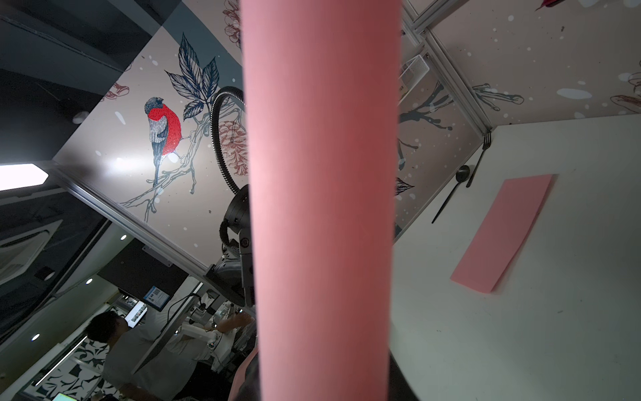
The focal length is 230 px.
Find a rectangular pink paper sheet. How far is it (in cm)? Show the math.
Location: (508, 220)
Endpoints: (471, 288), (533, 176)
Apparent size = √((533 − 471)² + (288 − 176)²) = 128 px
Real size ≈ 30.0 cm
Distance from the camera = focal length × real size ÷ apparent size = 230 × 30.0 ÷ 128 = 53.9 cm
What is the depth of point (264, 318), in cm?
6.5
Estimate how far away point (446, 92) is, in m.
0.793
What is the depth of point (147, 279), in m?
0.795
